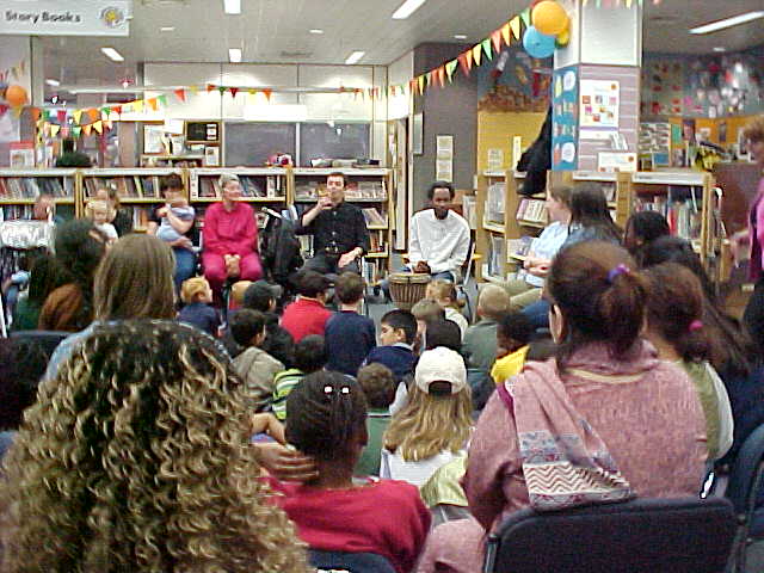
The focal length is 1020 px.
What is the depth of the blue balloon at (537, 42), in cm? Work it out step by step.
Endpoints: (522, 36), (553, 53)
Real size ≈ 30.0 cm
Size in the image = sqrt((553 - 522)^2 + (53 - 36)^2) = 35 px
Depth = focal length * real size / size in the image = 1020 * 30.0 / 35 = 874.3 cm
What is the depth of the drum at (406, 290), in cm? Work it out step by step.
Endpoints: (388, 280), (430, 280)
Real size ≈ 30.9 cm
Size in the image = 430 - 388 = 42 px
Depth = focal length * real size / size in the image = 1020 * 30.9 / 42 = 750.4 cm
